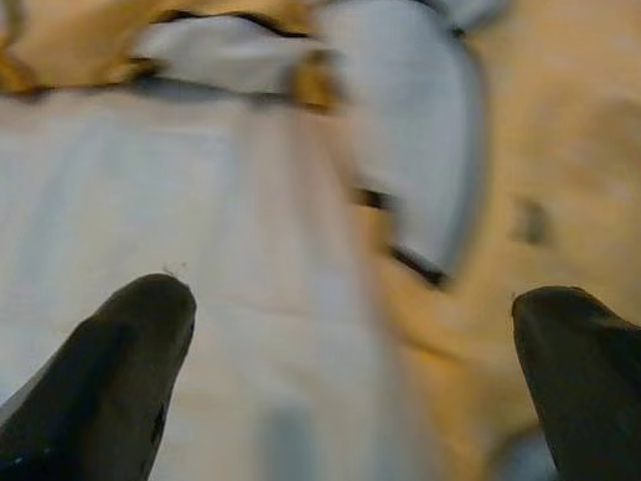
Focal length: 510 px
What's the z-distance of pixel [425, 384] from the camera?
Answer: 187 millimeters or so.
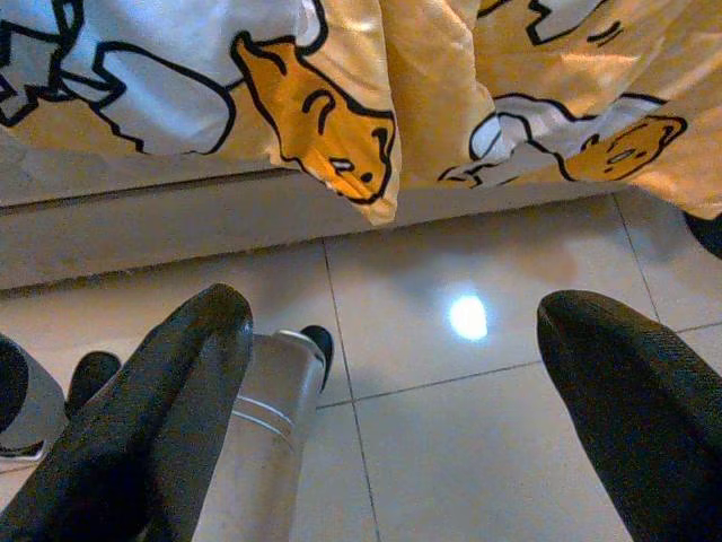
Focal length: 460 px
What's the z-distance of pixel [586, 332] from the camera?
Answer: 85 millimeters or so.
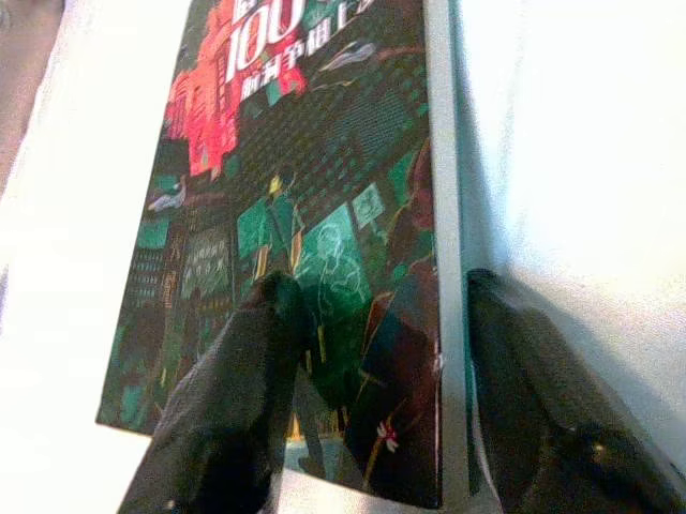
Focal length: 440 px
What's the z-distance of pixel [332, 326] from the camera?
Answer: 101 millimeters or so.
